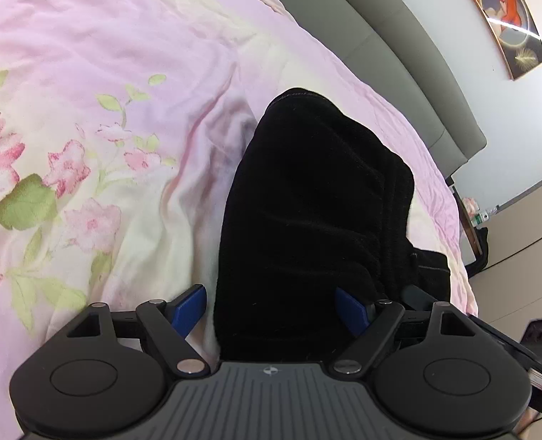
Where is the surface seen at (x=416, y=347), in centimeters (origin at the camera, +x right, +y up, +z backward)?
(4.2, -3.6, -6.2)

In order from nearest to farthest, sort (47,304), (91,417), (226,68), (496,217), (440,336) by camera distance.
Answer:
1. (91,417)
2. (440,336)
3. (47,304)
4. (226,68)
5. (496,217)

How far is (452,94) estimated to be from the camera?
3.375ft

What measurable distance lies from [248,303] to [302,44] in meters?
0.742

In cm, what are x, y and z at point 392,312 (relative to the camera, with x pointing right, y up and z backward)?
(4.6, -3.4, -8.8)

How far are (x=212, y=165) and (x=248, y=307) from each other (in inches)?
5.01

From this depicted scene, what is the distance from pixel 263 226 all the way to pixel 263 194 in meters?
0.021

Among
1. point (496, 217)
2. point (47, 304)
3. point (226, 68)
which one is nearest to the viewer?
point (47, 304)

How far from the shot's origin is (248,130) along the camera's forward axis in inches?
10.94

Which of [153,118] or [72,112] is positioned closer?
[72,112]

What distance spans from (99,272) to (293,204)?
115mm

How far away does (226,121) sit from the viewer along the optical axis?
0.254 metres

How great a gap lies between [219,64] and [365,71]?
3.116 ft

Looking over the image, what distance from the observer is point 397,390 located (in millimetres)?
47

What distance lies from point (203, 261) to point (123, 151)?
9.4 centimetres

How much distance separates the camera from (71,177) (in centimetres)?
12.2

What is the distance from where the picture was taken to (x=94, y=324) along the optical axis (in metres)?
0.078

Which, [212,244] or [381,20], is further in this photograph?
[381,20]

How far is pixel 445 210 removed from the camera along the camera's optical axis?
3.191 ft

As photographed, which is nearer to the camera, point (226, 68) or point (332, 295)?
point (332, 295)

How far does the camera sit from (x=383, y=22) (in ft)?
2.812

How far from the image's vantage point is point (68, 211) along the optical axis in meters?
0.115

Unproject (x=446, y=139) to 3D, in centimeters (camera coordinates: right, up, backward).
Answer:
(95.7, 44.2, -117.8)
